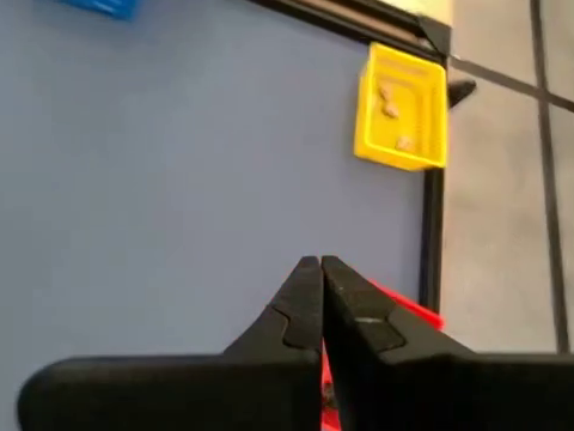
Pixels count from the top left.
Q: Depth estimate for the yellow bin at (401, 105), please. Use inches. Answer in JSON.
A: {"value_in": 21.9}
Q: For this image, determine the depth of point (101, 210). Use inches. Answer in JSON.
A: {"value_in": 15.9}
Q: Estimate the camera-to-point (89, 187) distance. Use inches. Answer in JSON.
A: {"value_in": 16.0}
